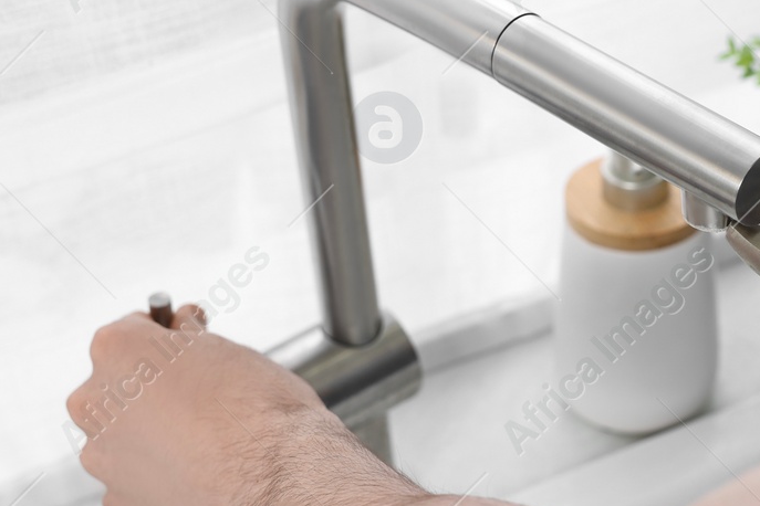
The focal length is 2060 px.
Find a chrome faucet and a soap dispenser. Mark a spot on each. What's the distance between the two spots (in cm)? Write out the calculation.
Chrome faucet: at (584, 102), depth ≈ 71.5 cm
Soap dispenser: at (635, 302), depth ≈ 106.2 cm
Gap in the image plane ≈ 6.5 cm
Depth gap = 106.2 − 71.5 = 34.7 cm
Distance = √(gap in the image plane² + depth gap²) = √(6.5² + 34.7²) = 35.3 cm
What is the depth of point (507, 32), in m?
0.732
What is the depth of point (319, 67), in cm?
80.2
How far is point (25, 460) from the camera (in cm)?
105.9
